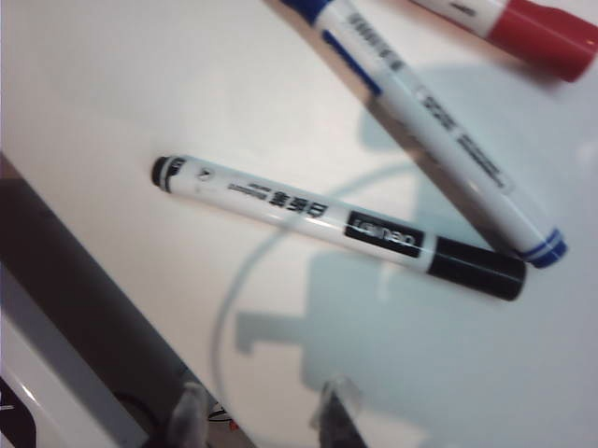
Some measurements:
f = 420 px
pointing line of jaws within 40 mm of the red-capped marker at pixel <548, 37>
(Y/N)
N

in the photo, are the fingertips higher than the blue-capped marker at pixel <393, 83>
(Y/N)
N

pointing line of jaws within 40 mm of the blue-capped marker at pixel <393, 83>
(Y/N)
N

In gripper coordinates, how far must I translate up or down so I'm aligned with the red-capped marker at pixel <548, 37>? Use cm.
6.2 cm up

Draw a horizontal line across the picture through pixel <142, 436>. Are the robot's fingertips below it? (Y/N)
N

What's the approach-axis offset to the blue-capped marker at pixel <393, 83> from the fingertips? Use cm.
8.3 cm

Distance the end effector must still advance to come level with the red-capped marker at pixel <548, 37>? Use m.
0.078 m

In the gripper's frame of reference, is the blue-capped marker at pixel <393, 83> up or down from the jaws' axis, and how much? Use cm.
4.7 cm up

